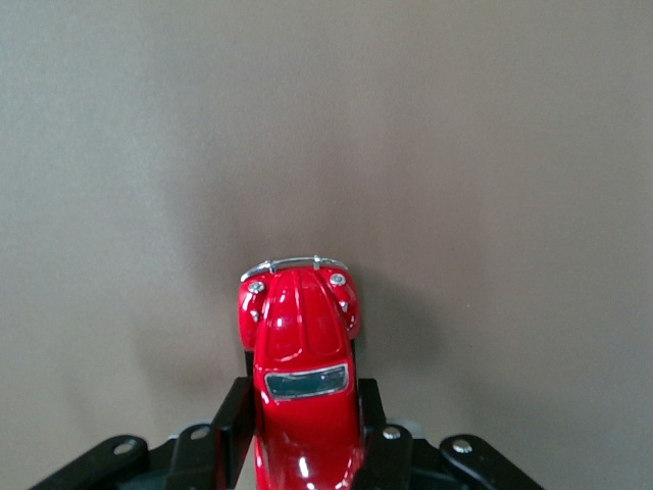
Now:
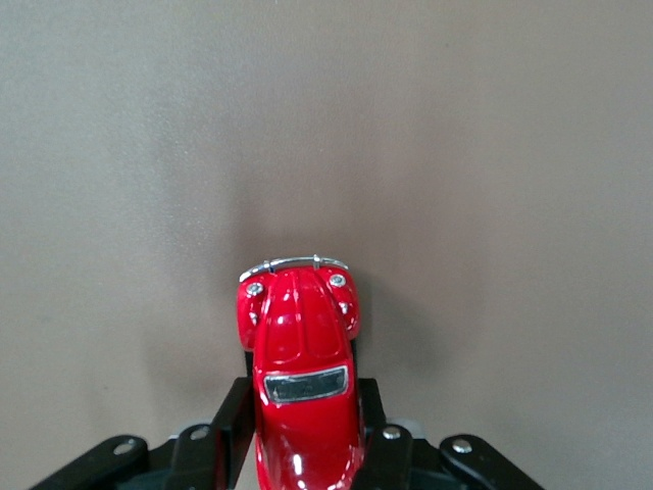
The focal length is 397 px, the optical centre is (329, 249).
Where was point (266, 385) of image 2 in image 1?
moved
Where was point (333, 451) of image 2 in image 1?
moved
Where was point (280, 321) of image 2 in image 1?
moved
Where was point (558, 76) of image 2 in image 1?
[570, 354]
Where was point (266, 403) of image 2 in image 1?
moved
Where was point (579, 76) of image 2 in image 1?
[587, 350]
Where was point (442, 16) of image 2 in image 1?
[467, 332]
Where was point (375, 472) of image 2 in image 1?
on the gripper
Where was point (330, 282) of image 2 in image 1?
moved
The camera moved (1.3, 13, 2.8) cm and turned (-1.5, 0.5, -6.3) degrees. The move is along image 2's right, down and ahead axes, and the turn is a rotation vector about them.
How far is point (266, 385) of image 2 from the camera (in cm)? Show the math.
In image 1: it moved, so can't triangulate
Estimated depth ≈ 12.8 cm
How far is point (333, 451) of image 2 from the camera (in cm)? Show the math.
In image 1: it moved, so can't triangulate
Estimated depth ≈ 12.8 cm
